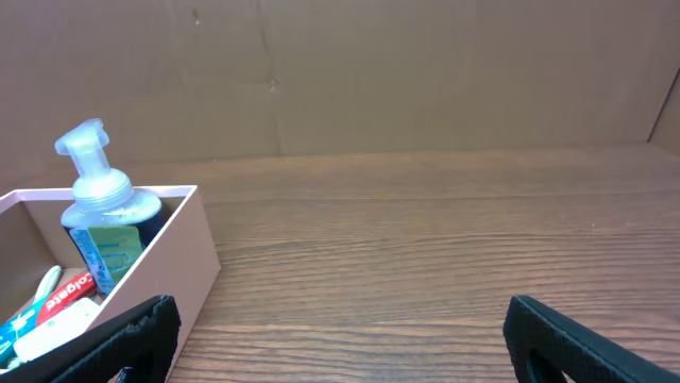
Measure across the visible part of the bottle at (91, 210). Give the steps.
Real size ≈ 6.7 cm
Endpoints: (64, 226), (132, 187)
Size in pixels = √((132 − 64)² + (226 − 187)²) = 78 px
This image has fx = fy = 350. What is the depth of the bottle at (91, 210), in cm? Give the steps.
Distance from the camera = focal length × real size ÷ size in pixels = 350 × 6.7 ÷ 78 = 30.1 cm
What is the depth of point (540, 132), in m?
0.599
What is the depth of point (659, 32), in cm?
51.5
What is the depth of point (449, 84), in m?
0.560
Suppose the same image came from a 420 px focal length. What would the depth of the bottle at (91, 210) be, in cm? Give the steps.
Distance from the camera = focal length × real size ÷ size in pixels = 420 × 6.7 ÷ 78 = 36.1 cm
